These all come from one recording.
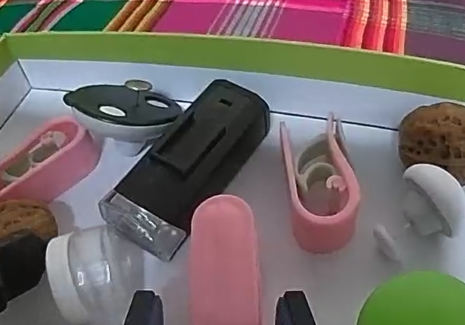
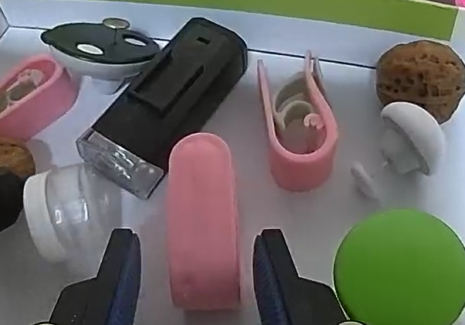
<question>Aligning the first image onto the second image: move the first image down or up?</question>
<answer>up</answer>
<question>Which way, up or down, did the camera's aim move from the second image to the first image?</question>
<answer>up</answer>
